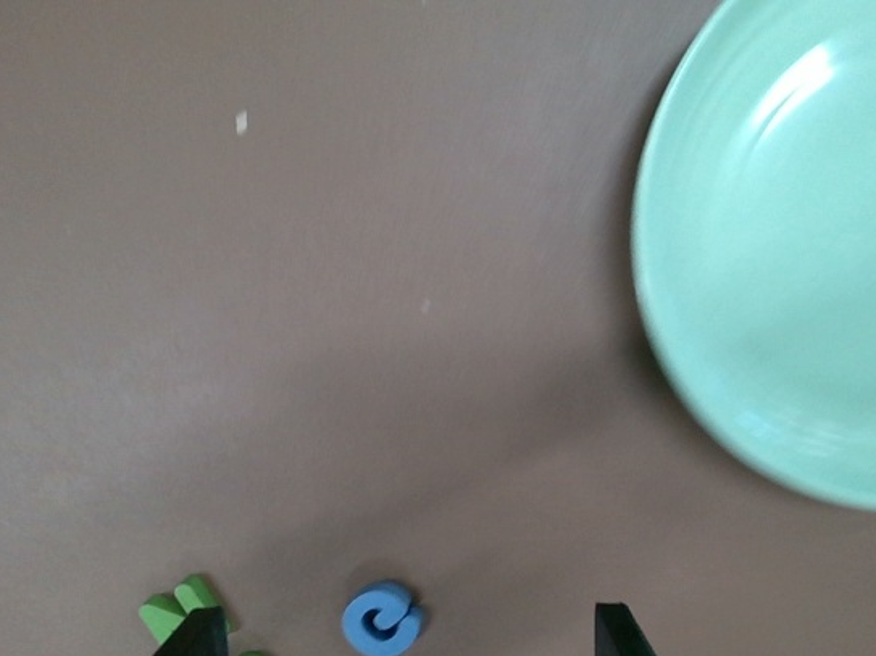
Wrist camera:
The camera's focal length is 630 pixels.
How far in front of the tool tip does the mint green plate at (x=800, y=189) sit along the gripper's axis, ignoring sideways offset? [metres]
Along where the gripper points, the separation between its tips and the mint green plate at (x=800, y=189) is 0.067 m.
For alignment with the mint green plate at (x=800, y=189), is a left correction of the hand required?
nope
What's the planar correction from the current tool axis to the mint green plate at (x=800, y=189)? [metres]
The alignment correction needed for the mint green plate at (x=800, y=189) in the gripper frame is 0.134 m right and 0.123 m up.
